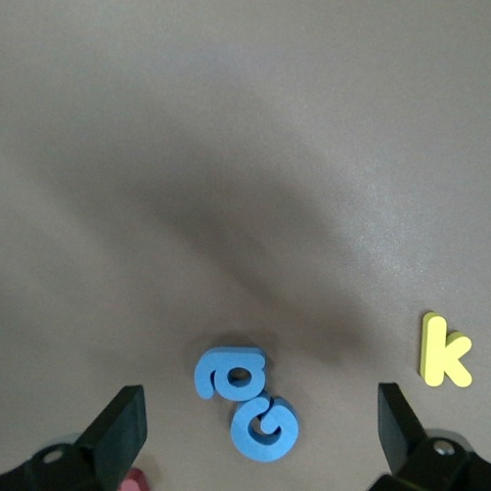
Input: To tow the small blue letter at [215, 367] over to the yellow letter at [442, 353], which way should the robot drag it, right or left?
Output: right
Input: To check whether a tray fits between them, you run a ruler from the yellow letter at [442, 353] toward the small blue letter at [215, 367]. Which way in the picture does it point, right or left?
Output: left
